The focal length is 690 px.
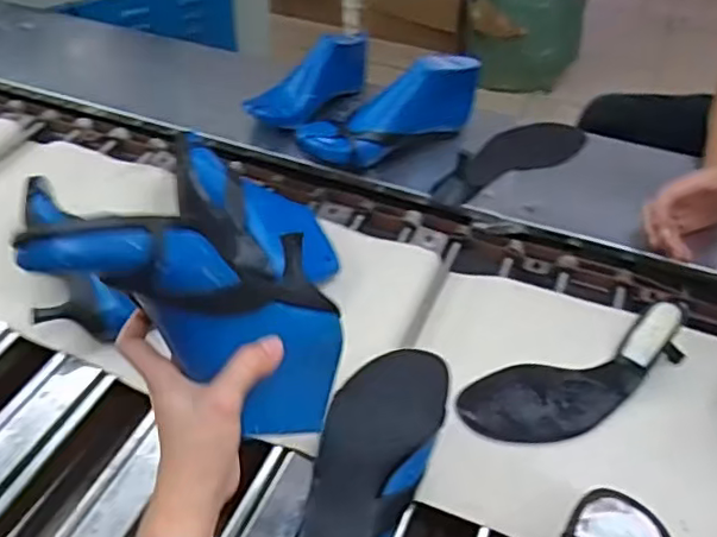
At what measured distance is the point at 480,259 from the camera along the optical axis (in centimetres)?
86.6

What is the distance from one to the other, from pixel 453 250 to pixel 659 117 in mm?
447

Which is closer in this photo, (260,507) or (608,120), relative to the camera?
(260,507)

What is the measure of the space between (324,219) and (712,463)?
50.4 cm

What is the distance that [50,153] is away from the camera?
3.311ft

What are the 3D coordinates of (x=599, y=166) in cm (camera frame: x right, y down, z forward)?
(33.5, -14.1, 97.2)

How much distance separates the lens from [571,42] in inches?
88.67

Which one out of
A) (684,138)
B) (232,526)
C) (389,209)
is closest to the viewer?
(232,526)

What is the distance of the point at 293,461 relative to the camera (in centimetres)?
64.0

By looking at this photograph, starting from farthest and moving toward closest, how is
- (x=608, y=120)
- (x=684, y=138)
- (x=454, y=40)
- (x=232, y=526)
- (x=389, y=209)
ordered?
(x=454, y=40)
(x=608, y=120)
(x=684, y=138)
(x=389, y=209)
(x=232, y=526)

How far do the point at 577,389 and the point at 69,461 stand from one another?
0.500m

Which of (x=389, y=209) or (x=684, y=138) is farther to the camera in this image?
(x=684, y=138)

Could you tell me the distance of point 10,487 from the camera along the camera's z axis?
2.045 ft

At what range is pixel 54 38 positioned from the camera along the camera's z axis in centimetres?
135.6

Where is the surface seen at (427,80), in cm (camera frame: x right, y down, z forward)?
(8.9, -24.5, 90.2)

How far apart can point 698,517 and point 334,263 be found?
0.435 metres

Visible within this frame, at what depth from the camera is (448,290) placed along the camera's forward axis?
0.807 m

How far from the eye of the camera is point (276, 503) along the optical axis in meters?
0.607

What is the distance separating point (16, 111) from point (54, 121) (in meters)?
0.076

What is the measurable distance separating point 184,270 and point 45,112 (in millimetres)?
827

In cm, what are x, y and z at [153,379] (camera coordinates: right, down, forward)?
(-13.4, 7.3, 44.8)

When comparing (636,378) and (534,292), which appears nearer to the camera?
(636,378)

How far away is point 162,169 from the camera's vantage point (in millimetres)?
973
